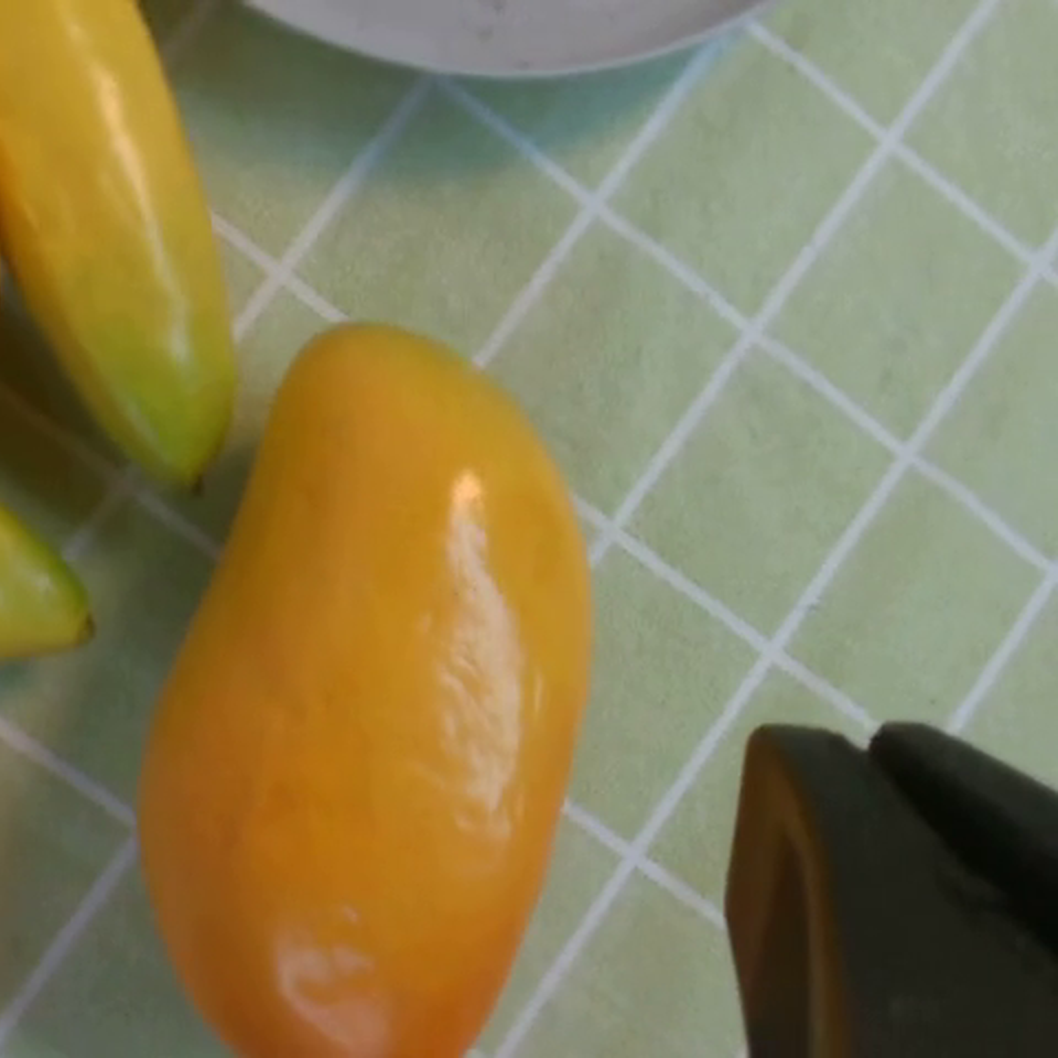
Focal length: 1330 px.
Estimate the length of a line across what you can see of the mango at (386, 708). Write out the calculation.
Actual span ≈ 6.2 cm
Endpoints: (176, 656), (571, 755)
Apparent span = √((571 - 176)² + (755 - 656)²) = 407 px
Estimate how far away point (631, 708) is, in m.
0.254
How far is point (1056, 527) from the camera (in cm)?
26.5
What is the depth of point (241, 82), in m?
0.247
